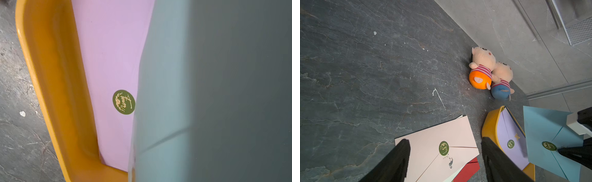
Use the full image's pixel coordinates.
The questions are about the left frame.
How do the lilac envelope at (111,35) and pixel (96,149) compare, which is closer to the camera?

The lilac envelope at (111,35)

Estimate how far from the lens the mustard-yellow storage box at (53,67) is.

18 cm

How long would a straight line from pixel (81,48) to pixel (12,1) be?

8 cm

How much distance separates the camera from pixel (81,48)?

19 cm

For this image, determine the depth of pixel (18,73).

20 cm

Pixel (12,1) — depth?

18 cm

